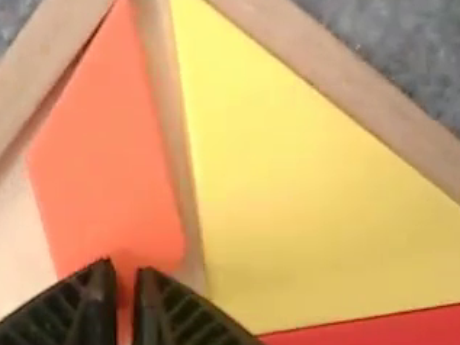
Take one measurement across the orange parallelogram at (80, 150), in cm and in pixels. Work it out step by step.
Real span: about 2.8 cm
Opposite edges: (25, 163), (162, 131)
Span in pixels = sqrt((162 - 25)^2 + (163 - 131)^2) = 141 px
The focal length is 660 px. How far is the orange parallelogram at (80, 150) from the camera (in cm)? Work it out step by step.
Distance = focal length * real span / span in pixels = 660 * 2.8 / 141 = 13.1 cm
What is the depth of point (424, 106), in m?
0.136
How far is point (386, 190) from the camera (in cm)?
13.2
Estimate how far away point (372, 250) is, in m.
0.134
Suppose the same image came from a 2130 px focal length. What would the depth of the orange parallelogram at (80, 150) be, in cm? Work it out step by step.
Distance = focal length * real span / span in pixels = 2130 * 2.8 / 141 = 42.3 cm
